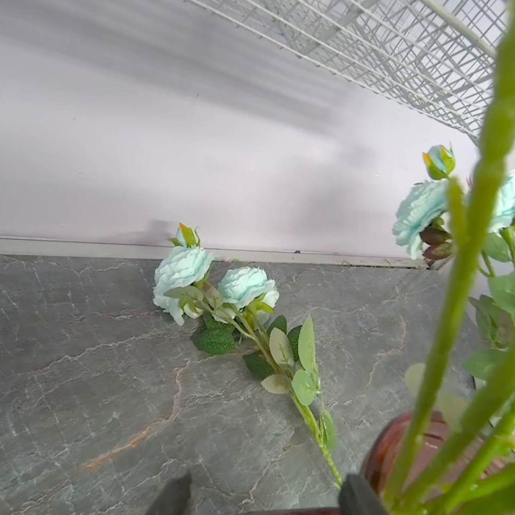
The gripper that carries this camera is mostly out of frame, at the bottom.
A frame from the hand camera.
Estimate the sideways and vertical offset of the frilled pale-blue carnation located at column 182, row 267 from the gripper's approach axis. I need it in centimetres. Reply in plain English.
To line the gripper up with the frilled pale-blue carnation located at column 182, row 267 in its own frame, it should move 7 cm left and 4 cm down.
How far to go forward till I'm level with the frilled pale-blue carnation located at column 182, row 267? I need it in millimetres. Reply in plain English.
Along where the gripper points, the separation between its tips and the frilled pale-blue carnation located at column 182, row 267 is 242 mm.
